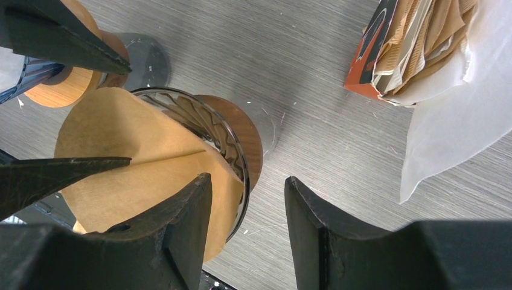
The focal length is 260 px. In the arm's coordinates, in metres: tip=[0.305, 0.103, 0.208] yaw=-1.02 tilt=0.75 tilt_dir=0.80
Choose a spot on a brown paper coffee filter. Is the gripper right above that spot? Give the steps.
Brown paper coffee filter: pixel (114, 126)
Spot straight below the gripper: (247, 179)
Offset right in the picture ≈ -0.081 m
Offset up in the picture ≈ 0.030 m
Picture right, in the arm's axes = (cos(yaw), sin(yaw)) = (cos(-1.02), sin(-1.02)) = (0.523, -0.852)
Picture up, in the arm's axes = (-sin(yaw), cos(yaw)) = (0.852, 0.523)
Move = offset right × picture right + offset up × picture up = -0.081 × (0.523, -0.852) + 0.030 × (0.852, 0.523) = (-0.017, 0.085) m
Target = tip + move = (0.305, 0.103) + (-0.017, 0.085) = (0.288, 0.188) m
Distance to move = √((-0.017)² + 0.085²) = 0.087 m
Lined up (within 0.02 m)? 0.087 ≥ 0.02, so no
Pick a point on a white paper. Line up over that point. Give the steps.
White paper: pixel (461, 121)
Spot straight below the gripper: (247, 179)
Offset right in the picture ≈ 0.110 m
Offset up in the picture ≈ 0.034 m
Picture right, in the arm's axes = (cos(yaw), sin(yaw)) = (cos(-1.02), sin(-1.02)) = (0.523, -0.852)
Picture up, in the arm's axes = (-sin(yaw), cos(yaw)) = (0.852, 0.523)
Move = offset right × picture right + offset up × picture up = 0.110 × (0.523, -0.852) + 0.034 × (0.852, 0.523) = (0.086, -0.076) m
Target = tip + move = (0.305, 0.103) + (0.086, -0.076) = (0.391, 0.027) m
Distance to move = √(0.086² + (-0.076)²) = 0.115 m
Lined up before the move (within 0.02 m)? 0.115 ≥ 0.02, so no
